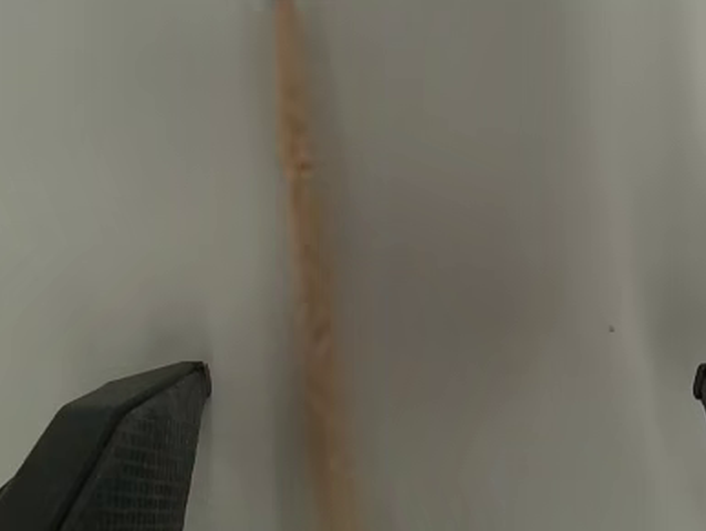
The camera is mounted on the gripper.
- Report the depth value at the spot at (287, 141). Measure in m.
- 0.109 m.
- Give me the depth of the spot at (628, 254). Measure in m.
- 0.116 m.
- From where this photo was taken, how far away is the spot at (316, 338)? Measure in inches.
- 4.1 in.
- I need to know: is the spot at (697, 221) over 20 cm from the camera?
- No.
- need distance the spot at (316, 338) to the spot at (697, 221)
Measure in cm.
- 6.7 cm.
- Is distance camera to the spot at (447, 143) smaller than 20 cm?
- Yes.
